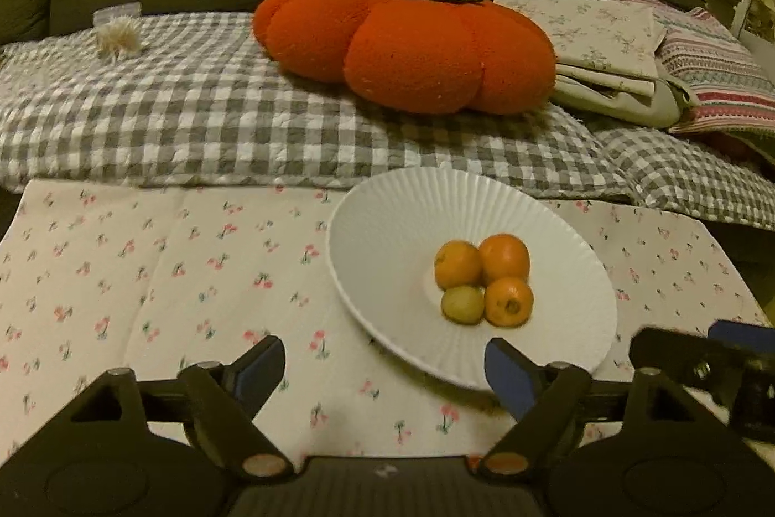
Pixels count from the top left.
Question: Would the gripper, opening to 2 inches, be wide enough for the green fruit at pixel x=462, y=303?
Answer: Yes.

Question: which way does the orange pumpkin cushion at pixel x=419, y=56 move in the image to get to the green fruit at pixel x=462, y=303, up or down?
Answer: down

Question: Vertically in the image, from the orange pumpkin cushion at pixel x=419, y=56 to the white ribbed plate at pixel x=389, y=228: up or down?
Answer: down

